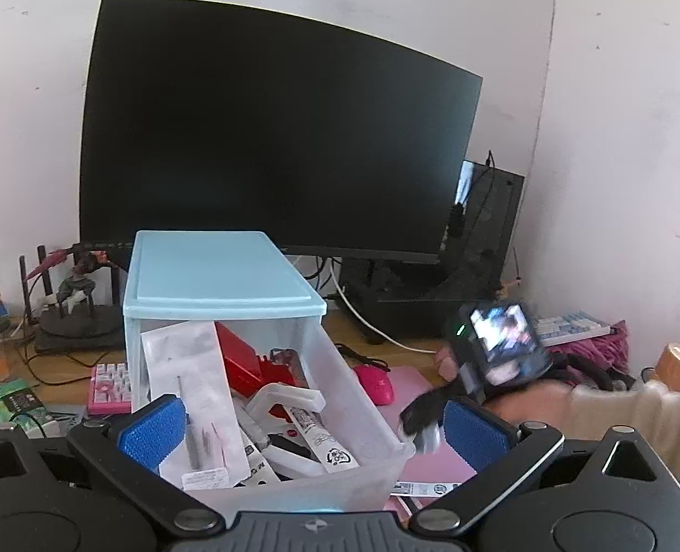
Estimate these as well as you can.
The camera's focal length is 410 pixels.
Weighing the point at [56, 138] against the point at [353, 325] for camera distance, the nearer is the point at [56, 138].
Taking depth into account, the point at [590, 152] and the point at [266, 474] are 1.188 m apart.
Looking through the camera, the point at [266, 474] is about 0.235 m away.
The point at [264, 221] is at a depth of 0.597 m.
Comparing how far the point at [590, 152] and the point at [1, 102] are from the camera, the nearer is the point at [1, 102].
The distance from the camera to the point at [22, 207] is 0.672 m.
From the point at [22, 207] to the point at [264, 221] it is 0.577 m.
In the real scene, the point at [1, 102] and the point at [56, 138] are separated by 0.166 m, point to point.
